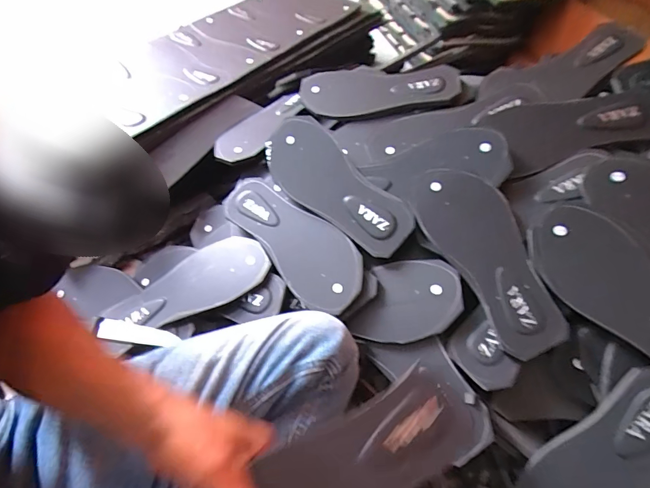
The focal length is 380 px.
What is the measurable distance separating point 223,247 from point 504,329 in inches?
15.29

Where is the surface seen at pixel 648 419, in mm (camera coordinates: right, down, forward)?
(323, 175, 380)

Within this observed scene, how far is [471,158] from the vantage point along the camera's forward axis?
0.49m

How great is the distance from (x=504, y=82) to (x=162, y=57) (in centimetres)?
65.6

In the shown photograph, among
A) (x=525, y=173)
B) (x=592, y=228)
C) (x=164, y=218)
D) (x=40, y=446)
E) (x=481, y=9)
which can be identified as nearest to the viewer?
(x=40, y=446)

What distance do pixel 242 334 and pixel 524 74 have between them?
524 mm

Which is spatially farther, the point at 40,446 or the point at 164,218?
the point at 164,218

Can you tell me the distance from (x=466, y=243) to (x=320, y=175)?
22.7cm

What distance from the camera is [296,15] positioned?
0.91 meters

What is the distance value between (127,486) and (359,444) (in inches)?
8.24

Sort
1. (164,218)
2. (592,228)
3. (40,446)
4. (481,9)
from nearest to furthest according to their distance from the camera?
(40,446) < (592,228) < (164,218) < (481,9)

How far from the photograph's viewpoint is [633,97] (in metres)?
0.49

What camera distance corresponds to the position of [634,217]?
43.4 cm

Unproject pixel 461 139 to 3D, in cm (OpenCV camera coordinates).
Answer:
(18.1, -13.8, 50.1)

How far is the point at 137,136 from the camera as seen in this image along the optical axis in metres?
0.65

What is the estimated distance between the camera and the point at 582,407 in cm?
42.9

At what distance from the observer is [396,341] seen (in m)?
0.48

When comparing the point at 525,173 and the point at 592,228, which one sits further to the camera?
the point at 525,173

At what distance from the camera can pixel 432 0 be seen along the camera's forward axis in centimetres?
89.2

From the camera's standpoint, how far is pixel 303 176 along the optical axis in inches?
22.57

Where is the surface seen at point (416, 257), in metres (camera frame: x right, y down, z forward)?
(0.119, 0.017, 0.496)

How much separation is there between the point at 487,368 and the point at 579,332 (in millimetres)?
114

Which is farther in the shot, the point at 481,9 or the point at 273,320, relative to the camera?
the point at 481,9
